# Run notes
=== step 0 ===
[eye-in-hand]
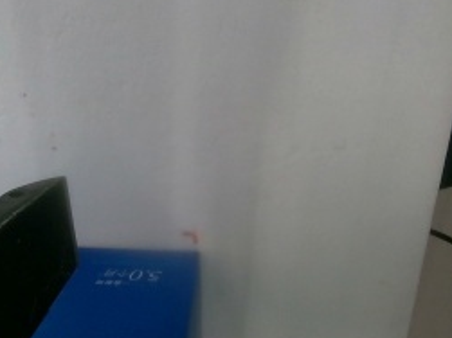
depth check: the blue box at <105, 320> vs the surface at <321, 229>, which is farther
the surface at <321, 229>

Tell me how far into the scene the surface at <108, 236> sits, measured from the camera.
about 23.8cm

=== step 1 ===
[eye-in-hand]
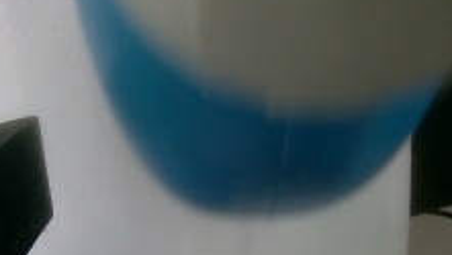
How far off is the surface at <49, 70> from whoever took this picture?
about 24.3cm

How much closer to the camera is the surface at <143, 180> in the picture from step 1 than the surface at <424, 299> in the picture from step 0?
82.6cm

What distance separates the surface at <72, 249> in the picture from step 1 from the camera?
about 27.6cm

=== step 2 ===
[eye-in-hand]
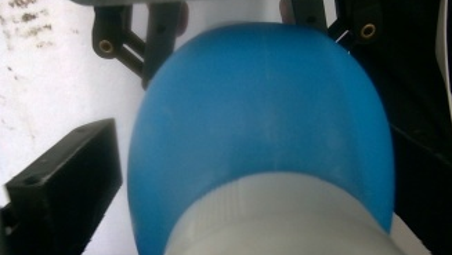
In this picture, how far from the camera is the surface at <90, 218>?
about 8.7cm

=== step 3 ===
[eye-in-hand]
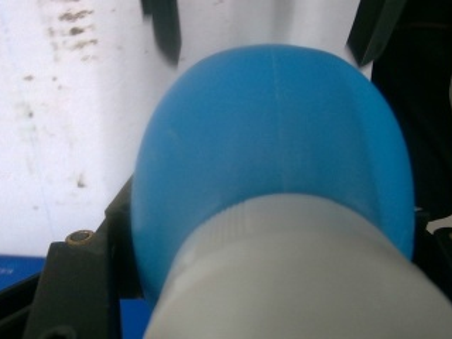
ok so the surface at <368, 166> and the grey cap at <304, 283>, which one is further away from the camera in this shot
the surface at <368, 166>

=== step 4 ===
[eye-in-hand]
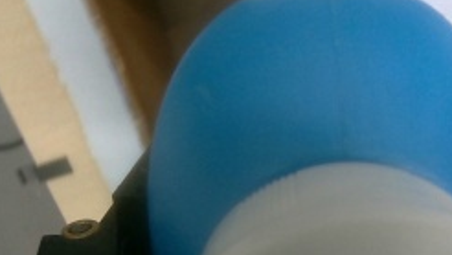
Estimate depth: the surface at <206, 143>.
about 8.2cm

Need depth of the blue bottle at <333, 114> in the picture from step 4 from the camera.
about 7.5cm

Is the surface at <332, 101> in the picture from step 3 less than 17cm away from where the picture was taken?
yes

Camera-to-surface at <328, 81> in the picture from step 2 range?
about 8.7cm

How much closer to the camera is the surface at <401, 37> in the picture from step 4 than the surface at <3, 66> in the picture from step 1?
16.1cm

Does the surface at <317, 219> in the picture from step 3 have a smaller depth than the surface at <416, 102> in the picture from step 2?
yes

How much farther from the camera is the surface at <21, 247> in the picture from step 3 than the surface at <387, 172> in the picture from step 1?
5.7cm

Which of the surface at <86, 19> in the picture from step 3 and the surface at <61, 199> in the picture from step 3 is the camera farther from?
the surface at <61, 199> in the picture from step 3

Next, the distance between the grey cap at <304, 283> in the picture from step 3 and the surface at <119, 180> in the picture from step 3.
about 26.2cm

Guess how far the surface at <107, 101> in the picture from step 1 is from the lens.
about 24.8cm

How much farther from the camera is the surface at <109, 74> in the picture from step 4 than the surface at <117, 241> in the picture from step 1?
17.0cm

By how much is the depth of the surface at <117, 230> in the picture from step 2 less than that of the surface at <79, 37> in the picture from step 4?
16.5cm

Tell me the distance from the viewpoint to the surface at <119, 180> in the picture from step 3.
about 28.7cm

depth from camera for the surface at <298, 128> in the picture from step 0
about 21.6cm

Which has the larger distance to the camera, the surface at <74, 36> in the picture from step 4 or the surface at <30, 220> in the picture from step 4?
the surface at <30, 220> in the picture from step 4

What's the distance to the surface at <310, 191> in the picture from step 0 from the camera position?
about 22.9cm

